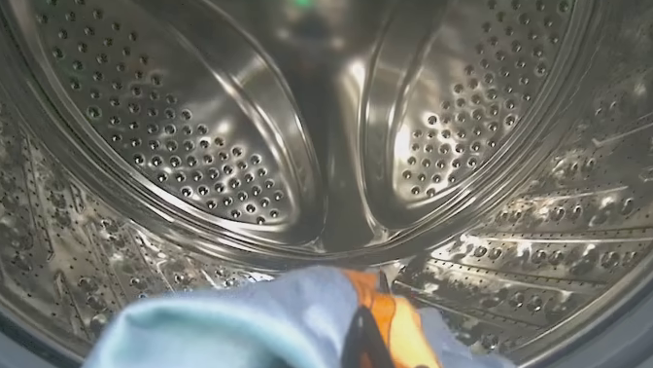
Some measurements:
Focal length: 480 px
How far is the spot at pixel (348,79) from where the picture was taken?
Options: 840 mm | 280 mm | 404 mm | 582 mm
404 mm

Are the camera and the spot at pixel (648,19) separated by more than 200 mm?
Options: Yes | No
Yes

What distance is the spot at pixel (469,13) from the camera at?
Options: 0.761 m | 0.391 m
0.391 m

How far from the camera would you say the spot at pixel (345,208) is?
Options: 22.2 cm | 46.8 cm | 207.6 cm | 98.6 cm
46.8 cm

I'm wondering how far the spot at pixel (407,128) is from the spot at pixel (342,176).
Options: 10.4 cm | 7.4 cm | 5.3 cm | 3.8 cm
7.4 cm

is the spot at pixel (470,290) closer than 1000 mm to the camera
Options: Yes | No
Yes

